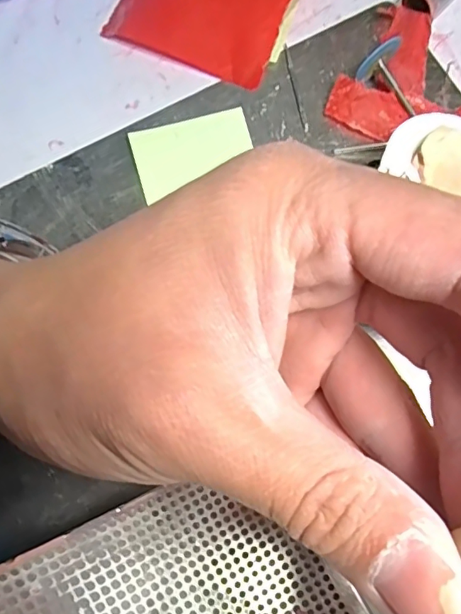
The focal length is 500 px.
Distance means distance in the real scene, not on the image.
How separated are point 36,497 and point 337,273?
156mm

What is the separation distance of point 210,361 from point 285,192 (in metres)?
0.033

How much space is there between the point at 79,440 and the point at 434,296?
0.223 ft

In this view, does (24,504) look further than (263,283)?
Yes

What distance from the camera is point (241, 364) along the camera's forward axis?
92 mm

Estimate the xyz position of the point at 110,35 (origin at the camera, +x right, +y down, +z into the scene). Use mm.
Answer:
(-53, -121, 255)

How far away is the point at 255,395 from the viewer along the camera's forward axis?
0.294ft

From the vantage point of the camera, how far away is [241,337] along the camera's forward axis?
0.310 ft

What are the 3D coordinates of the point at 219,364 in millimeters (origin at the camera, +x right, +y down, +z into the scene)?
(-2, 11, 89)

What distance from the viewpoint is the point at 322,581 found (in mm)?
172

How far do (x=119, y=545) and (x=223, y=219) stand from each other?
118mm

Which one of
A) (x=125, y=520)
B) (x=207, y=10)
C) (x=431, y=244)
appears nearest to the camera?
(x=431, y=244)

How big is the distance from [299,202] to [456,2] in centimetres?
22.2

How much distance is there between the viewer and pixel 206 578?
0.556ft

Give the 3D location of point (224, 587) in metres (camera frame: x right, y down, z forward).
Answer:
(-0.002, 0.101, 0.169)

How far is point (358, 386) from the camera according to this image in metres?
0.110

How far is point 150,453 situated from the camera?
86 millimetres

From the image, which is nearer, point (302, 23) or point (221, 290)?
point (221, 290)

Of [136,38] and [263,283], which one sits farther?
[136,38]

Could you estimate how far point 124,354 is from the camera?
0.299ft

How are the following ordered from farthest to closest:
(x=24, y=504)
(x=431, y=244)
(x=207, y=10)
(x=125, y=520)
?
(x=207, y=10), (x=24, y=504), (x=125, y=520), (x=431, y=244)

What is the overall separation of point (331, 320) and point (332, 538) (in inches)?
1.88

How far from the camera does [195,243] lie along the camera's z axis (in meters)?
0.096
